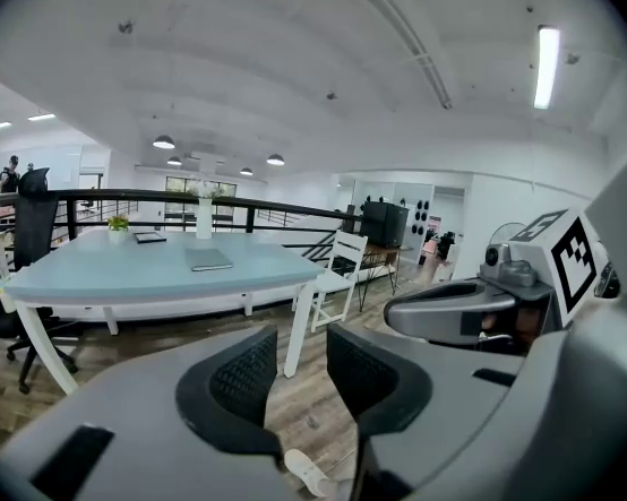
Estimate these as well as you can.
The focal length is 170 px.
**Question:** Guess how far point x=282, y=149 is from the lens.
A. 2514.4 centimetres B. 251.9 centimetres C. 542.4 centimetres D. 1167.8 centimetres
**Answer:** C.

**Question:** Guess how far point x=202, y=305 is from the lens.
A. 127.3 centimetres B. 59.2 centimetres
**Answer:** A.

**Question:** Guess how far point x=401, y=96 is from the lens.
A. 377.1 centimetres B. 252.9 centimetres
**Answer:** B.

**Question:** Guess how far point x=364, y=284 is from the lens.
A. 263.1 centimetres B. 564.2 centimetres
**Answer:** A.

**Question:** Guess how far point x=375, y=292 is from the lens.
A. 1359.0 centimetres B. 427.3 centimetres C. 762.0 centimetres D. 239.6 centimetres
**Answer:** D.

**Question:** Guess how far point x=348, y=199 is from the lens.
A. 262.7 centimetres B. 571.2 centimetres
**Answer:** B.

